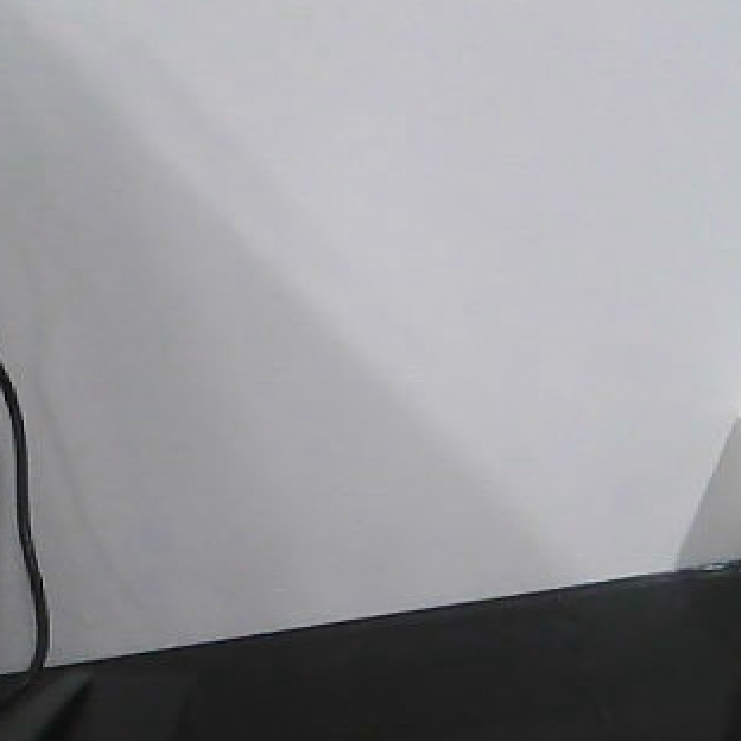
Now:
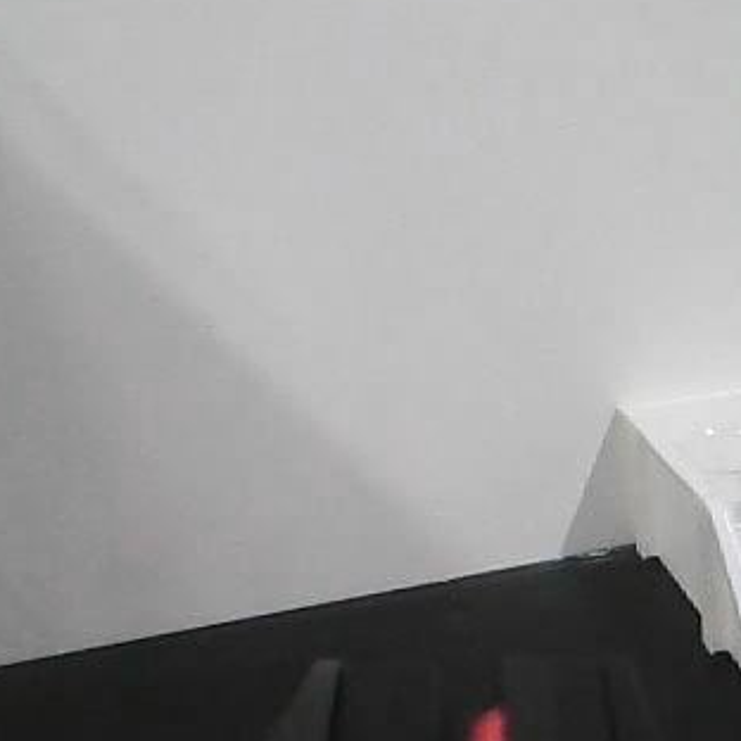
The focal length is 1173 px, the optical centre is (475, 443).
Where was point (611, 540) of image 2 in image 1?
[728, 554]
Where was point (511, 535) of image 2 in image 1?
[625, 545]
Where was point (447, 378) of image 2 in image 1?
[565, 381]
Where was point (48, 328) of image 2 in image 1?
[171, 322]
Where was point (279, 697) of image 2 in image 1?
[388, 699]
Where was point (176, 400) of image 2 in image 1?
[293, 396]
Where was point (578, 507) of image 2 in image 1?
[694, 518]
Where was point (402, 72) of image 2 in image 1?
[530, 67]
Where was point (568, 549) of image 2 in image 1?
[683, 562]
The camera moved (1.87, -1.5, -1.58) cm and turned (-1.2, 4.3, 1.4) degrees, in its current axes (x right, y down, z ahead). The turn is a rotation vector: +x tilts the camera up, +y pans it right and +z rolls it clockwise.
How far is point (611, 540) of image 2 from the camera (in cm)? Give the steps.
Match in image 1: (728, 554)
Lens distortion: small
Corrected for the turn = (728, 554) rotated by (1.2, -4.3, -1.4) degrees = (639, 523)
Shift in x = 639 - 611 = 28 px
Pixels from centre = 639 - 475 = 164 px
Depth = (focal length × move right - pixels from centre × move ahead) / shift = (1173 × 1.87 - 164 × (-1.58)) / 28 = (2193.51 - (-259.12)) / 28 = 2452.63 / 28 = 87.6 cm
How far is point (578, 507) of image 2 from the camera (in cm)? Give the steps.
Match in image 1: (694, 518)
Lens distortion: small
Corrected for the turn = (694, 518) rotated by (1.2, -4.3, -1.4) degrees = (605, 488)
Shift in x = 605 - 578 = 27 px
Pixels from centre = 605 - 475 = 130 px
Depth = (focal length × move right - pixels from centre × move ahead) / shift = (1173 × 1.87 - 130 × (-1.58)) / 27 = (2193.51 - (-205.4)) / 27 = 2398.91 / 27 = 88.8 cm
